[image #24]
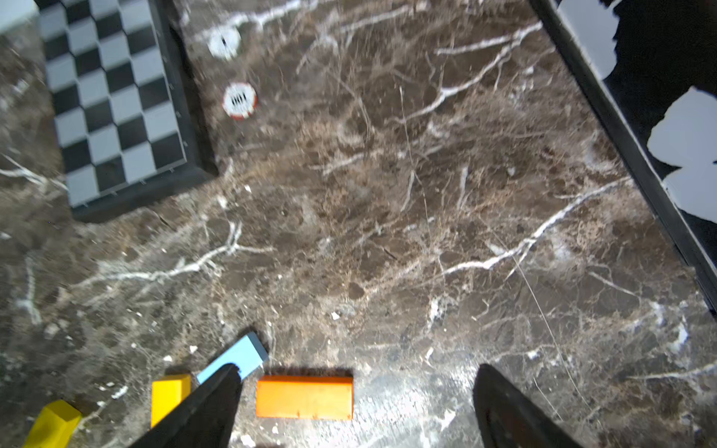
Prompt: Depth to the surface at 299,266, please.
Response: about 26.1 cm

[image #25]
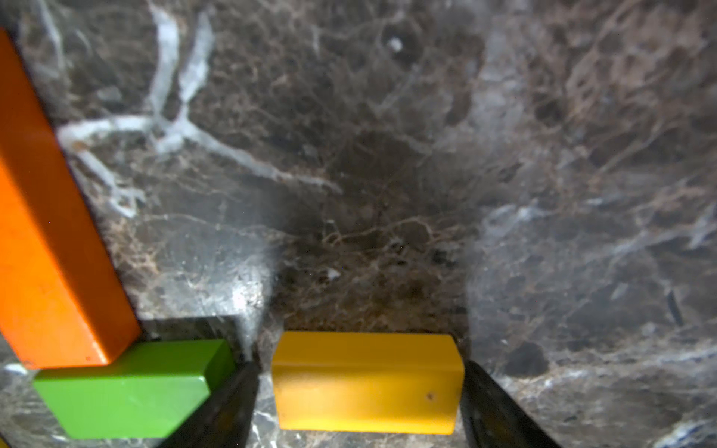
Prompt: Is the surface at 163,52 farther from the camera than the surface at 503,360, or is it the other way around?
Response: the surface at 503,360

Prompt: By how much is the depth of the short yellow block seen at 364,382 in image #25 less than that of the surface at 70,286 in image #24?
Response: 20.1 cm

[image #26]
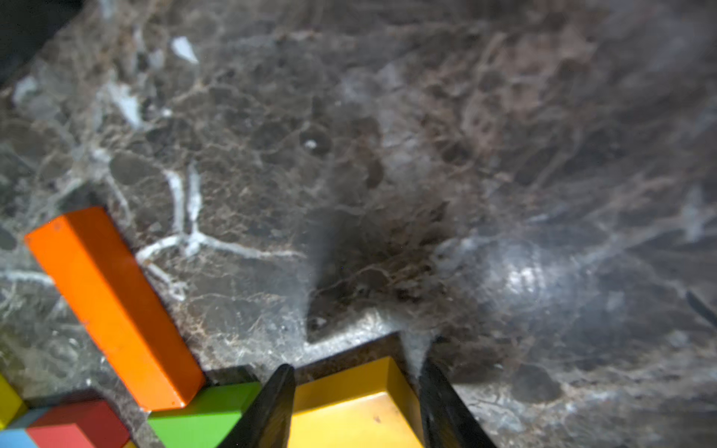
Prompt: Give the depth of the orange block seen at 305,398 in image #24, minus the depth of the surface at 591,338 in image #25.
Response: 14.0 cm

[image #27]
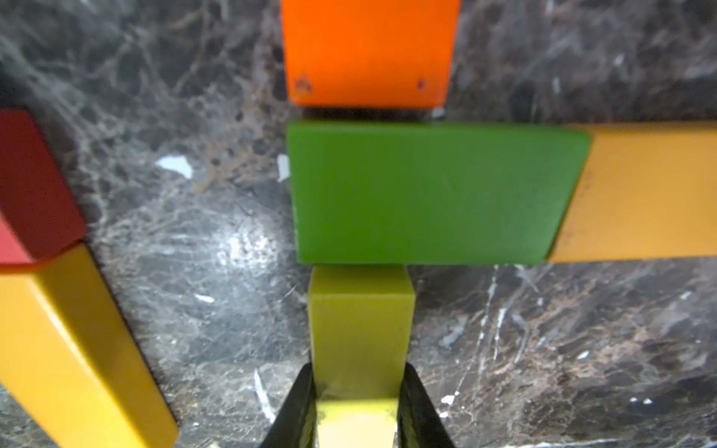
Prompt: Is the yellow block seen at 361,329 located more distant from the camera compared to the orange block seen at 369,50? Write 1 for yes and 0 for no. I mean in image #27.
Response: 1

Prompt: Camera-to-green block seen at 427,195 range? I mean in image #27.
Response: about 5.4 cm

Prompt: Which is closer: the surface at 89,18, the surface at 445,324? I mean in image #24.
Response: the surface at 445,324

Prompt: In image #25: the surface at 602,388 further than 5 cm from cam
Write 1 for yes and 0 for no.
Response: 1

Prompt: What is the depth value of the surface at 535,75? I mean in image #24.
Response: about 26.7 cm

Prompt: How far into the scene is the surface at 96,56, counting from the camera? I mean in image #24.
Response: about 28.4 cm

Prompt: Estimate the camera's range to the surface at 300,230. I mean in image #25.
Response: about 7.9 cm

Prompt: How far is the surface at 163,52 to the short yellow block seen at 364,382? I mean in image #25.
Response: about 10.2 cm

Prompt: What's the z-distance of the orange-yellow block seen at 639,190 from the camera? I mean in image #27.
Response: about 5.5 cm

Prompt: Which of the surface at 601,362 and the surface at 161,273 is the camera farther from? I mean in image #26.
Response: the surface at 161,273

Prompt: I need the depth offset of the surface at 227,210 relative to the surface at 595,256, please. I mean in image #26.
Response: about 2.2 cm

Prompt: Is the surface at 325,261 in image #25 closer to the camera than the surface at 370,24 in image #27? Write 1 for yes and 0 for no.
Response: 0

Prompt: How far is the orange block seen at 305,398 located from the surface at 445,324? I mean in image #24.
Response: about 14.5 cm

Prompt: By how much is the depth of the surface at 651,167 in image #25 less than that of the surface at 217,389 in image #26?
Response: 5.3 cm

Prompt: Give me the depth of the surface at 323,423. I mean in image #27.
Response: about 8.8 cm

